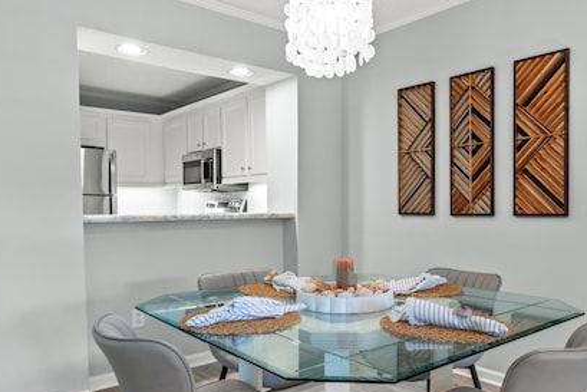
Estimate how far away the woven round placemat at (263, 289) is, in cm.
202.9
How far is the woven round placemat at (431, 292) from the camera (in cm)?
199.6
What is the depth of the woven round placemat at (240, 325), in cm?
150.4
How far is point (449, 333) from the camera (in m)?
1.424
